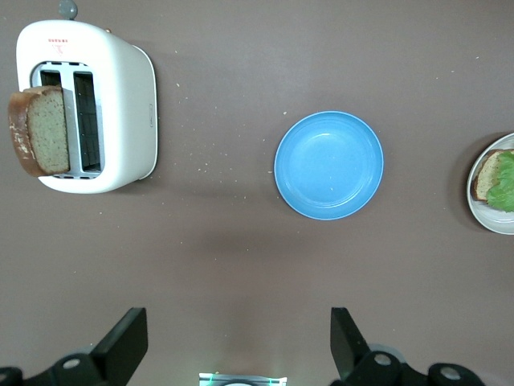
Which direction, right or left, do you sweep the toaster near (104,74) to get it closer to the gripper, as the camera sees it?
right

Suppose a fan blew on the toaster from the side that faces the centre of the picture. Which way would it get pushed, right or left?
left

